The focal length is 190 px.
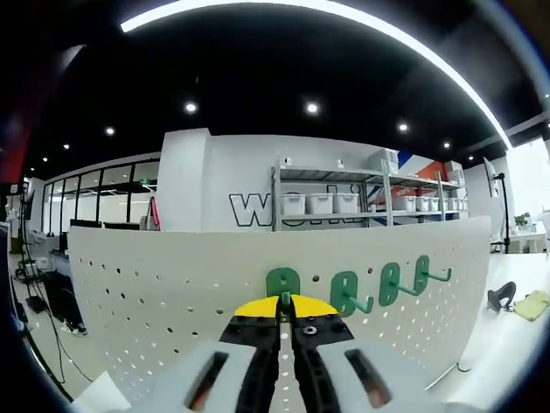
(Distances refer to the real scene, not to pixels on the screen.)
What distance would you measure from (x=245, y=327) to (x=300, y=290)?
71 millimetres

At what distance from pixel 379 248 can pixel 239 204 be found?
248.7 cm

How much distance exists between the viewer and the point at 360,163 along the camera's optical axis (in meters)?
2.879

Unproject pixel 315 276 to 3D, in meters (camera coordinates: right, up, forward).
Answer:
(0.032, -0.056, 0.136)

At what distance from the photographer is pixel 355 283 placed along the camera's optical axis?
5.39 inches

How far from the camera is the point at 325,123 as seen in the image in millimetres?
2727

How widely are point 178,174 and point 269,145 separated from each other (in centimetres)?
140.7

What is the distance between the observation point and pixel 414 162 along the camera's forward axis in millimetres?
3064

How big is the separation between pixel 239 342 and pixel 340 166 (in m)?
2.360

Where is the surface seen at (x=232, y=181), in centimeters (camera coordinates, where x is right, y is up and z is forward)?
(-61.5, 35.7, 258.7)

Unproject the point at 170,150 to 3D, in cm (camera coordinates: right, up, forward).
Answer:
(-152.0, 82.5, 230.1)

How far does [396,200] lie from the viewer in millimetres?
2480

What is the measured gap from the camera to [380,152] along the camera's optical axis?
2.463m

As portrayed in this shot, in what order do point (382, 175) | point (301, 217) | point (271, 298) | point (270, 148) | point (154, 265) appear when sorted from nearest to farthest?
point (271, 298) → point (154, 265) → point (301, 217) → point (382, 175) → point (270, 148)

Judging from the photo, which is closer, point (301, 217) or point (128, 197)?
point (301, 217)

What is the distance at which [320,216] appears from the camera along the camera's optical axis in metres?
2.079

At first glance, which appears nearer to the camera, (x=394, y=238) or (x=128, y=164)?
(x=394, y=238)

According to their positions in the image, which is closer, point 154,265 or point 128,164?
point 154,265

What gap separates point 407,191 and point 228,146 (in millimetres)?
3374

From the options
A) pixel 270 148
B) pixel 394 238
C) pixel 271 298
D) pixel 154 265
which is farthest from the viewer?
pixel 270 148

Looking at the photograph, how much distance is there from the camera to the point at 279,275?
13.0 cm

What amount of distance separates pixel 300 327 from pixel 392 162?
3.033 metres

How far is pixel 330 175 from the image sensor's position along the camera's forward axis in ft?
7.938
